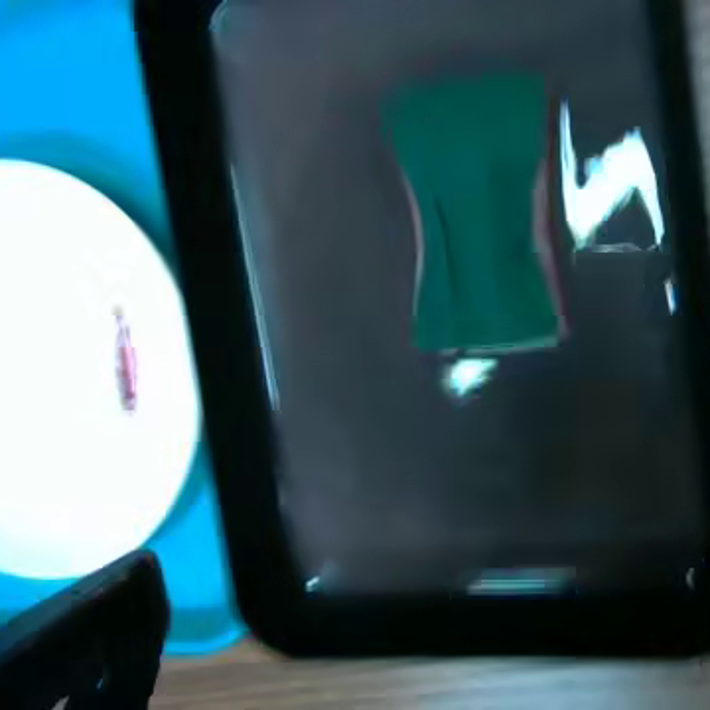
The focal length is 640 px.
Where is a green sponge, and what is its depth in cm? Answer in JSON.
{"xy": [470, 125], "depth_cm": 21.6}
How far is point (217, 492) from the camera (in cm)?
25.3
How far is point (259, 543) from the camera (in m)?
0.271
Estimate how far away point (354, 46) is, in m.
0.252
